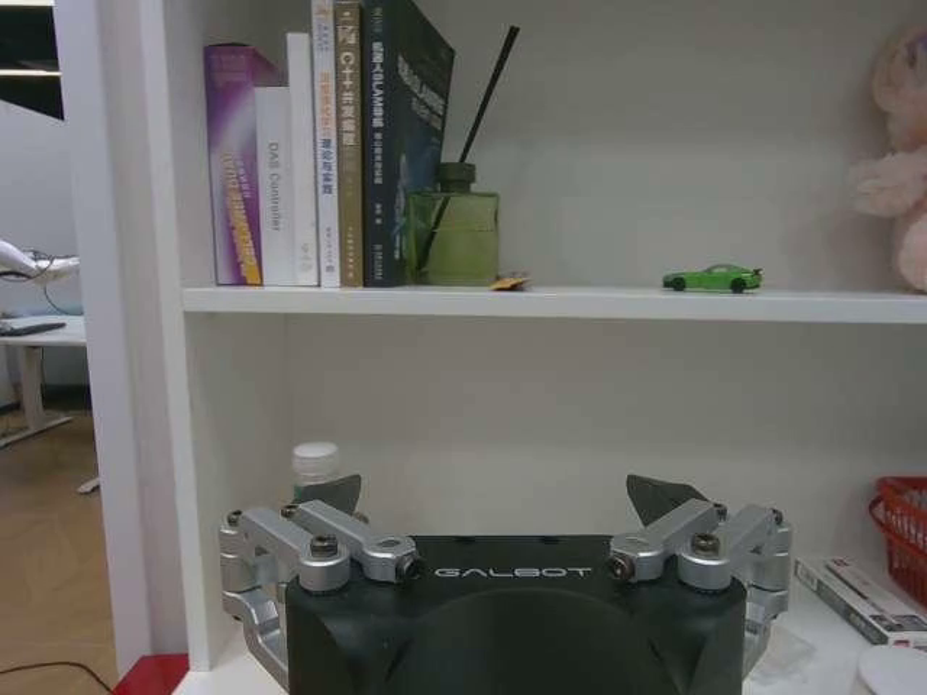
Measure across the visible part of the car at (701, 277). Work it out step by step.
Actual size: about 8.1 cm
Opposite edges: (664, 276), (762, 279)
Size in pixels = sqrt((762 - 664)^2 + (279 - 276)^2) = 98 px
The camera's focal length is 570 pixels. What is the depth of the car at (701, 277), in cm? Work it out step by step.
Depth = focal length * actual size / size in pixels = 570 * 8.1 / 98 = 47.1 cm
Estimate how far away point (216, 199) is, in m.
0.497
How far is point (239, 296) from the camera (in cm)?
45.1
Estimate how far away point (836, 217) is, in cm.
64.9
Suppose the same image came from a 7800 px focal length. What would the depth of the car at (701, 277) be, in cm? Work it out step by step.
Depth = focal length * actual size / size in pixels = 7800 * 8.1 / 98 = 644.7 cm
